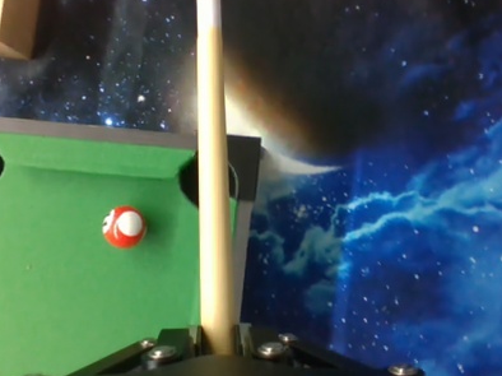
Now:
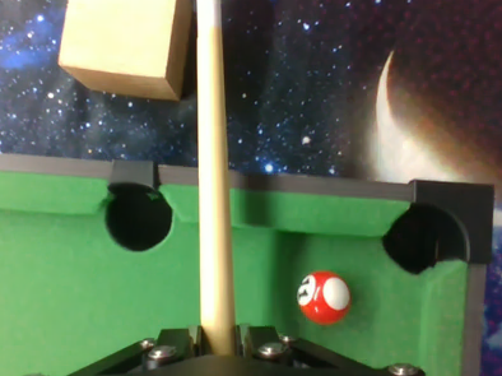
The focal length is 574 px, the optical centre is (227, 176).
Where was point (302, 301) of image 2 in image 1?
[104, 230]
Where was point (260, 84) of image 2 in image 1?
[102, 48]
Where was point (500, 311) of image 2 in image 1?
[294, 243]
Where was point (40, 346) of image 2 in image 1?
out of view
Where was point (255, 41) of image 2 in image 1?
[98, 9]
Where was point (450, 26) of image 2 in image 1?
[266, 2]
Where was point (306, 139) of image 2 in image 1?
[141, 97]
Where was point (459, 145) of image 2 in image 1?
[268, 106]
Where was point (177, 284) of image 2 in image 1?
[8, 216]
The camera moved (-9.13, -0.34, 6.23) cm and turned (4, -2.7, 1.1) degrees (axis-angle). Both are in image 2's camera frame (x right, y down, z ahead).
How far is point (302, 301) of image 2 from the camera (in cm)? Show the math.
Same point in image 1: (104, 230)
Lens distortion: small
Without the rotation = (104, 230) rotated by (-4, 2.7, -1.1) degrees = (132, 272)
Shift in x = 132 - 302 = -170 px
Pixels from centre = 132 - 227 = -95 px
Depth = (focal length × move right - pixels from centre × move ahead) / shift = (574 × (-9.13) - (-95) × 6.23) / (-170) = (-5240.62 - (-591.85)) / (-170) = -4648.77 / (-170) = 27.3 cm
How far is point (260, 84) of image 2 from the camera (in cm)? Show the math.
Same point in image 1: (102, 48)
Lens distortion: small
Without the rotation = (102, 48) rotated by (-4, 2.7, -1.1) degrees = (129, 93)
Shift in x = 129 - 260 = -131 px
Pixels from centre = 129 - 227 = -98 px
Depth = (focal length × move right - pixels from centre × move ahead) / shift = (574 × (-9.13) - (-98) × 6.23) / (-131) = (-5240.62 - (-610.54)) / (-131) = -4630.08 / (-131) = 35.3 cm
